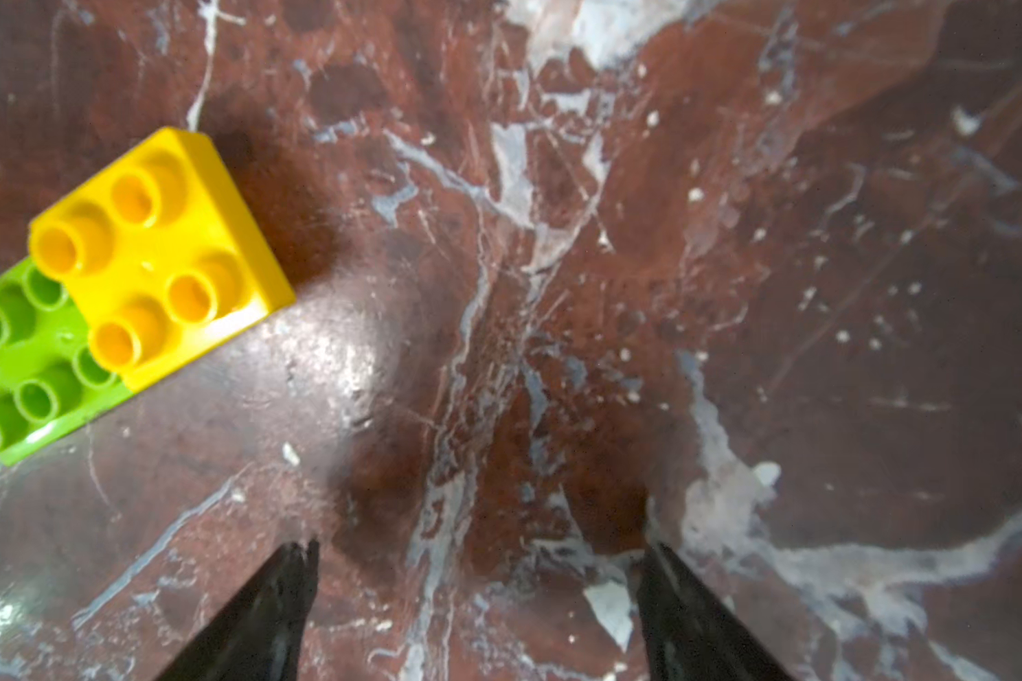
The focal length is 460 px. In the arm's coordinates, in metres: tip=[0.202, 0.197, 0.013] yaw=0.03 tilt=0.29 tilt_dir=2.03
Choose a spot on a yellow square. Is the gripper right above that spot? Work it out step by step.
Yellow square: at (152, 245)
Where the gripper would land: (478, 533)
Gap right in the image ≈ -0.054 m
Gap up in the image ≈ 0.061 m
Image right, in the arm's axes = (cos(yaw), sin(yaw)) = (cos(0.03), sin(0.03)) = (1.000, 0.030)
Image up, in the arm's axes = (-sin(yaw), cos(yaw)) = (-0.030, 1.000)
Move = gap right × image right + gap up × image up = -0.054 × (1.000, 0.030) + 0.061 × (-0.030, 1.000) = (-0.056, 0.059) m
Goal = tip + move = (0.202, 0.197) + (-0.056, 0.059) = (0.146, 0.256) m
Distance to move = √((-0.056)² + 0.059²) = 0.081 m
Lined up (within 0.02 m)? 0.081 ≥ 0.02, so no
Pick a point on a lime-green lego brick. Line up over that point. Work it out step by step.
Lime-green lego brick: at (1, 348)
Where the gripper would land: (478, 533)
Gap right in the image ≈ -0.093 m
Gap up in the image ≈ 0.041 m
Image right, in the arm's axes = (cos(yaw), sin(yaw)) = (cos(0.03), sin(0.03)) = (1.000, 0.030)
Image up, in the arm's axes = (-sin(yaw), cos(yaw)) = (-0.030, 1.000)
Move = gap right × image right + gap up × image up = -0.093 × (1.000, 0.030) + 0.041 × (-0.030, 1.000) = (-0.094, 0.038) m
Goal = tip + move = (0.202, 0.197) + (-0.094, 0.038) = (0.108, 0.235) m
Distance to move = √((-0.094)² + 0.038²) = 0.101 m
Lined up before the move (within 0.02 m)? 0.101 ≥ 0.02, so no
